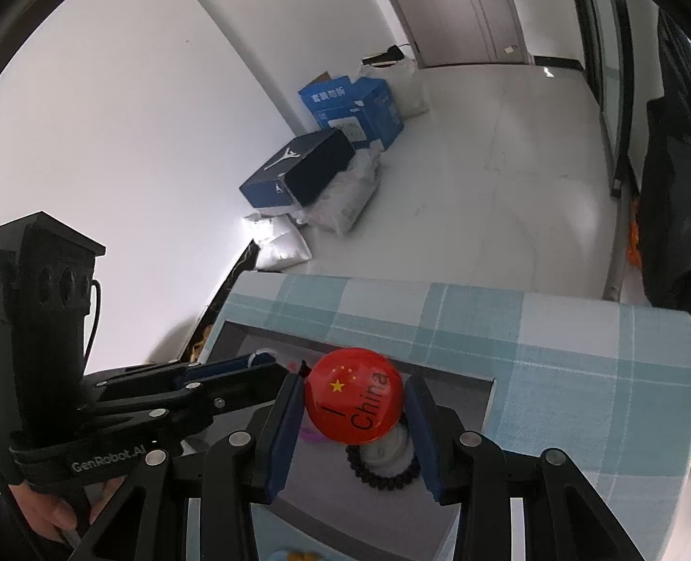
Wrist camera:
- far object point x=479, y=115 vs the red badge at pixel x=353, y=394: point x=479, y=115
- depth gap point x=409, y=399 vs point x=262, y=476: 43 mm
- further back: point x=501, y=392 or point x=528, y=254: point x=528, y=254
